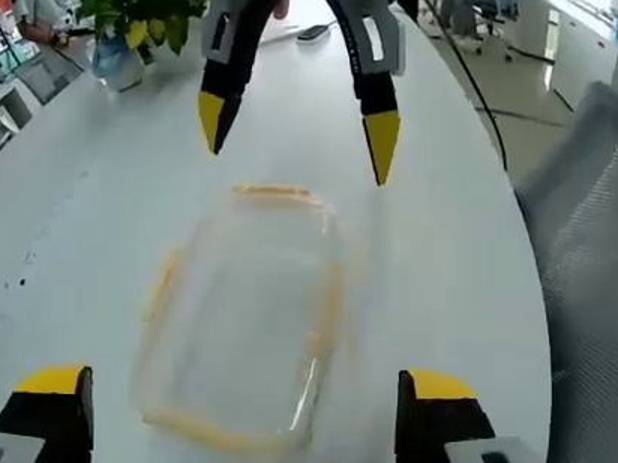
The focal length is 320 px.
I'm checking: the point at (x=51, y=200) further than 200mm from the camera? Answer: yes
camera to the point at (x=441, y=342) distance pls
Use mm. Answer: Maybe 229mm.
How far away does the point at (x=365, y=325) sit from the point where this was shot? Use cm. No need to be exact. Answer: Somewhere near 24cm.
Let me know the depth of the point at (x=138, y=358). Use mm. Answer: 234mm or so.
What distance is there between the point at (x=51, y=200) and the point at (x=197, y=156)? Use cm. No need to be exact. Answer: Estimated: 28cm.
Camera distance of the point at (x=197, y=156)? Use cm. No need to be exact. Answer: Depth: 41cm.
